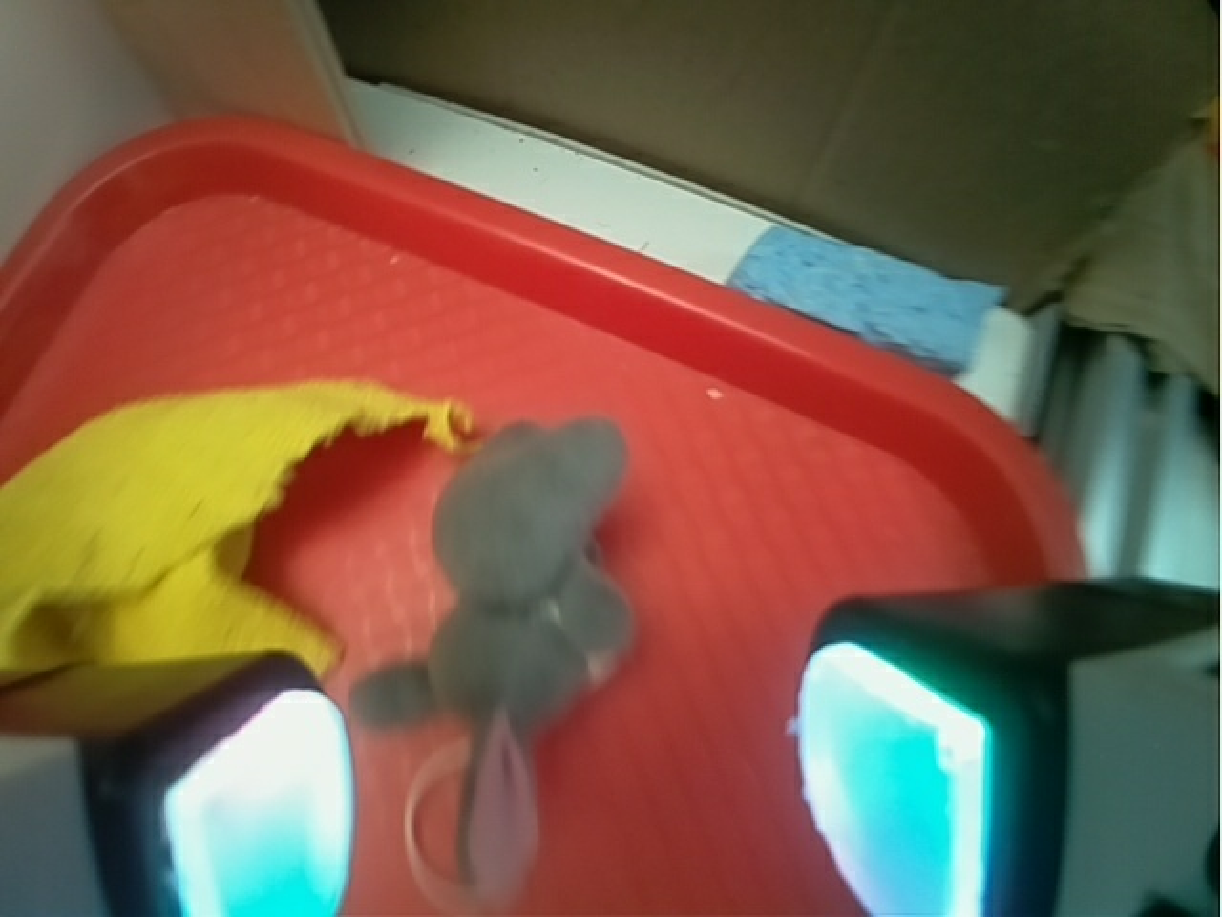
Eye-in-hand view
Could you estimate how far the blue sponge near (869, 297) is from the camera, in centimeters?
The camera is 16.2 centimeters from the blue sponge near (869, 297).
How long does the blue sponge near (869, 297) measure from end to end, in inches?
2.5 inches end to end.
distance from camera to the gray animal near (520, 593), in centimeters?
The depth is 11.7 centimeters.
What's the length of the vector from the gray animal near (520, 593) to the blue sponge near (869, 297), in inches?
Close to 4.7 inches.
